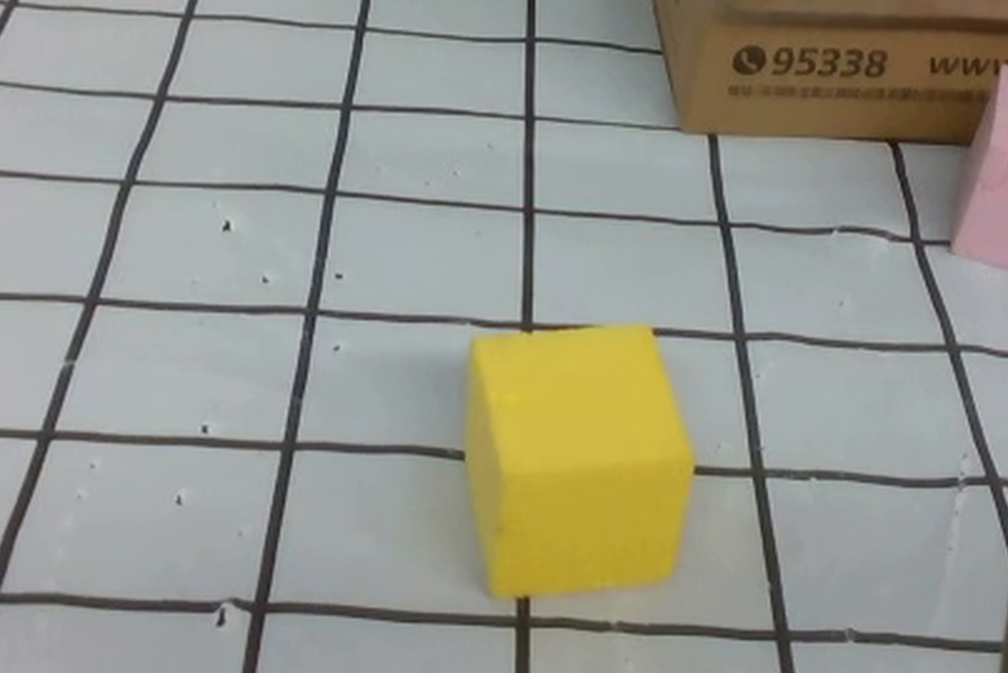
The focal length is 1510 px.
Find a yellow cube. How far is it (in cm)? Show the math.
Location: (579, 456)
Opposite edges: (567, 330), (590, 590)
Size in the image = √((590 − 567)² + (590 − 330)²) = 261 px
True size ≈ 4.9 cm
Depth = focal length × true size ÷ size in the image = 1510 × 4.9 ÷ 261 = 28.3 cm
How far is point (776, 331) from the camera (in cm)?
34.4
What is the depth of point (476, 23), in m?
0.431
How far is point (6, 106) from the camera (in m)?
0.385
